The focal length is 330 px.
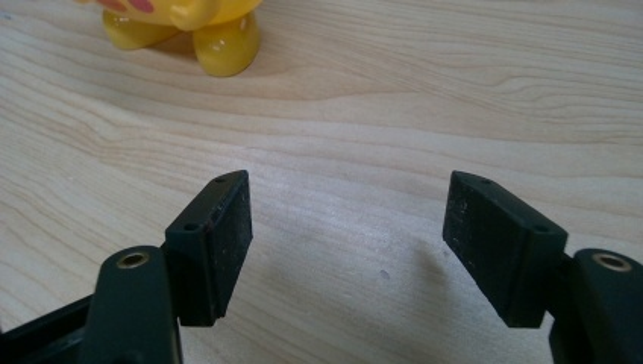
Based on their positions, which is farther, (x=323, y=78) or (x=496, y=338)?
(x=323, y=78)

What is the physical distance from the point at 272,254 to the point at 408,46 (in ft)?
0.412

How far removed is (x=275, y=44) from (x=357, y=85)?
5.3 cm

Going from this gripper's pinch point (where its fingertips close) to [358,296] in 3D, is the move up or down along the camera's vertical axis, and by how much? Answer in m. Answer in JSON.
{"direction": "down", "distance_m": 0.029}

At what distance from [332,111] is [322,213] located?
0.165ft

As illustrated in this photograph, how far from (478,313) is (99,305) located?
10.1 centimetres

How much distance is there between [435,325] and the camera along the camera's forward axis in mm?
102

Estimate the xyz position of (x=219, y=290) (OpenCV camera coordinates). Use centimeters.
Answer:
(-2.3, 2.4, 7.4)

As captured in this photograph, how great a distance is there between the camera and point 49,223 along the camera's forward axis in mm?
126

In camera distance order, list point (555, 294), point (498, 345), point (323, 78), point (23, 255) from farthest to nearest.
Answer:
point (323, 78)
point (23, 255)
point (498, 345)
point (555, 294)

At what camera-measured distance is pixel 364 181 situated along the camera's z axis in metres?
0.129

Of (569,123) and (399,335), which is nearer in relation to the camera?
(399,335)

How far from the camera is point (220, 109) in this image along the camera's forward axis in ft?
0.499

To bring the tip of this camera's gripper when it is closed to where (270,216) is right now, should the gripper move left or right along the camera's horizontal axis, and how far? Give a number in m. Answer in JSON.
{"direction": "left", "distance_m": 0.027}

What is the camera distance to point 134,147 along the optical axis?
14.3cm

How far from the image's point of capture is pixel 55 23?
0.194m

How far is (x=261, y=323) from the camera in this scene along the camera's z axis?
0.342 feet

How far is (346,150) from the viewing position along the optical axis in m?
0.137

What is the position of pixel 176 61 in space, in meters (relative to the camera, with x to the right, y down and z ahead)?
(-0.075, -0.064, 0.171)

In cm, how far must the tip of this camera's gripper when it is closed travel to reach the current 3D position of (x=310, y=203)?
1.8

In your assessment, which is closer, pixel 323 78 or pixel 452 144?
pixel 452 144

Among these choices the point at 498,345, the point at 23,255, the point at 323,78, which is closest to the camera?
the point at 498,345

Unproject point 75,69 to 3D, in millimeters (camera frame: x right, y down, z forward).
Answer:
(-129, -60, 172)

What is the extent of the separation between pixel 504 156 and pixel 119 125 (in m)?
0.168

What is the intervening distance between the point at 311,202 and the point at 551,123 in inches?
4.24

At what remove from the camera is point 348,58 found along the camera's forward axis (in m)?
0.166

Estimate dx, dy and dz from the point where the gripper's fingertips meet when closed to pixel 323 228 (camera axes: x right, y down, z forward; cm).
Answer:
(-0.8, 0.8, 0.7)
